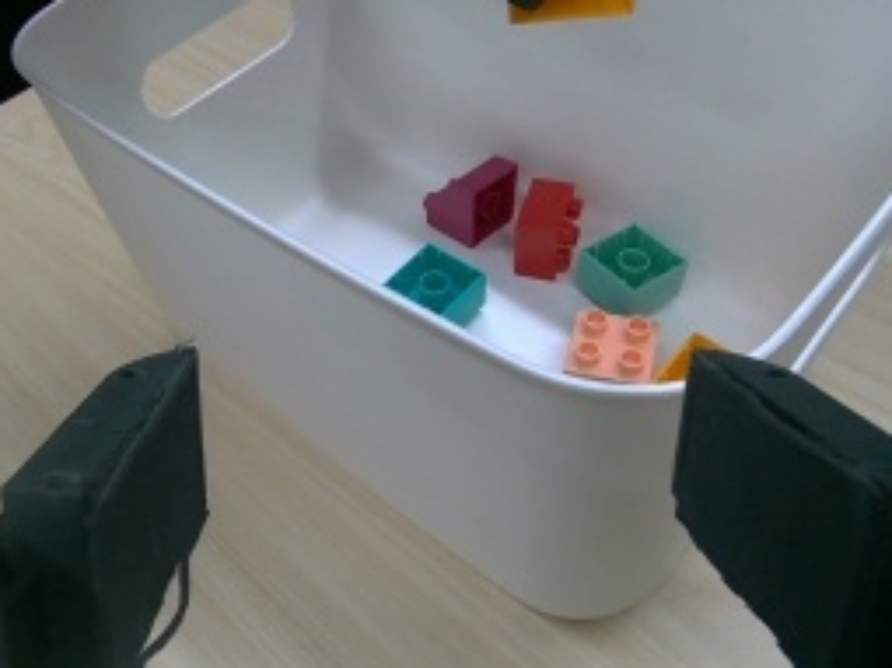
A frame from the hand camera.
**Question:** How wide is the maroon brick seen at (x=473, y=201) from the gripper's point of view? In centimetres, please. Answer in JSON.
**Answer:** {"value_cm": 4.2}

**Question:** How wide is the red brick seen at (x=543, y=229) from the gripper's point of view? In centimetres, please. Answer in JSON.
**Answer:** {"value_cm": 2.7}

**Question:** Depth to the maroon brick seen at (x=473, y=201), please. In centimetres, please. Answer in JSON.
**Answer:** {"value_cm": 33.8}

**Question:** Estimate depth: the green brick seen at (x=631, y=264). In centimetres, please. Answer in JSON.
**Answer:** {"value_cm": 32.3}

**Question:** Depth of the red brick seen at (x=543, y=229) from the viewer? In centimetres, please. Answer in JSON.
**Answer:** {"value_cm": 32.2}

